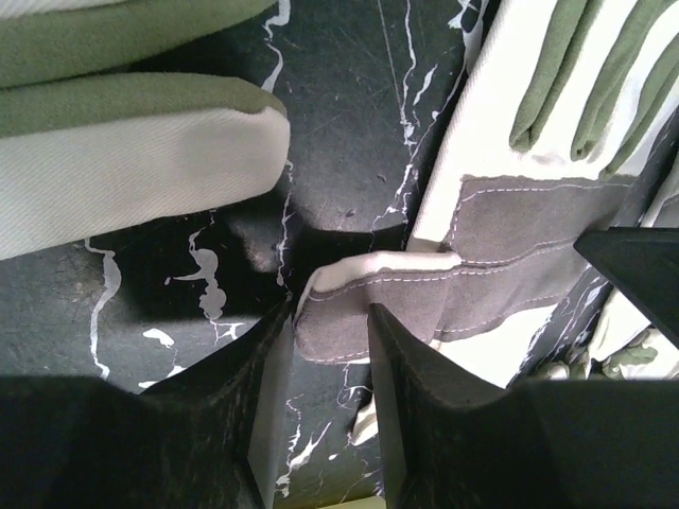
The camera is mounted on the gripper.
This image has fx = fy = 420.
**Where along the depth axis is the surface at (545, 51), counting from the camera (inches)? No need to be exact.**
About 5 inches from the camera.

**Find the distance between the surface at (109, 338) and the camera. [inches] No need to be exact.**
Roughly 5 inches from the viewpoint.

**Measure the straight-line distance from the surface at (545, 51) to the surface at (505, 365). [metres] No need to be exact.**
I'd say 0.19 metres.

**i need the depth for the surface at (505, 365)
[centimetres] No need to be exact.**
26 centimetres, roughly.

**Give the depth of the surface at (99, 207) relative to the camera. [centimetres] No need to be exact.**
Depth: 9 centimetres.

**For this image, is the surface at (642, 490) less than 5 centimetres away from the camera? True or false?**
True

